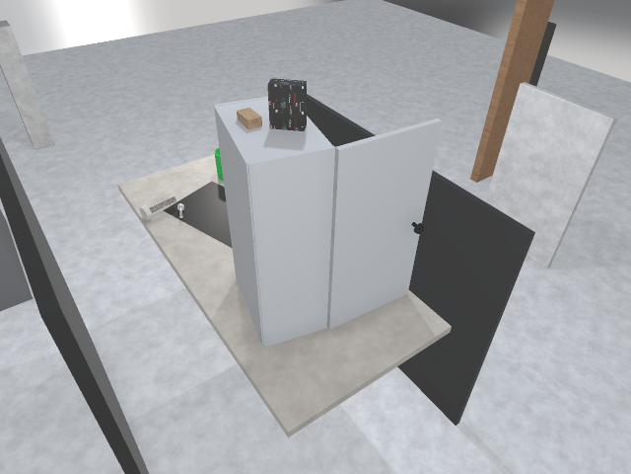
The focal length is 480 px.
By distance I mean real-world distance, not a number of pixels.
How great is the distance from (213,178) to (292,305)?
0.825 m

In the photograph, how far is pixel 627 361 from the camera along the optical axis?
205.7cm

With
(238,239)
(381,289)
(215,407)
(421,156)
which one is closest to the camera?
(421,156)

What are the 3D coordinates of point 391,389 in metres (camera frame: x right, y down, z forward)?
(0.311, 0.620, 1.935)

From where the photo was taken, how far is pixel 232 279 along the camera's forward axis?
4.526 feet

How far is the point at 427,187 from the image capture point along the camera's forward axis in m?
1.110

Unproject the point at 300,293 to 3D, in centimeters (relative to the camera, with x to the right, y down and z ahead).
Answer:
(-3.6, 13.4, 112.5)

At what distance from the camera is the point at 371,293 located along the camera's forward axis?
124.5cm

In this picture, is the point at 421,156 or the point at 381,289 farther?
the point at 381,289

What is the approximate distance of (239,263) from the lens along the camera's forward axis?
124.9 centimetres

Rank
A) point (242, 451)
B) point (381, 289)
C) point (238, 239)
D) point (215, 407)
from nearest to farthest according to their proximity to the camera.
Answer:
point (238, 239), point (381, 289), point (242, 451), point (215, 407)

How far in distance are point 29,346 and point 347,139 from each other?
1.632 m

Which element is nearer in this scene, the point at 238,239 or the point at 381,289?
the point at 238,239

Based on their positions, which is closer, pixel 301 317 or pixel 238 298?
pixel 301 317

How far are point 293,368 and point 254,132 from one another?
1.860ft

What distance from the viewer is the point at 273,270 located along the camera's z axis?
104.3 cm

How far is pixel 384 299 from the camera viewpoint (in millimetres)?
1295

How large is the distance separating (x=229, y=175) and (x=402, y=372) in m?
1.295

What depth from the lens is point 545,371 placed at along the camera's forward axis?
2012 mm

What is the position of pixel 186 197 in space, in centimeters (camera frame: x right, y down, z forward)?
(-45.7, -14.2, 169.1)

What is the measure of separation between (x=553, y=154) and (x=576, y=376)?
0.999 m

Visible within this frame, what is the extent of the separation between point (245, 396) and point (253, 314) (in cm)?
82.6

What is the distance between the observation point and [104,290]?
2.331 meters
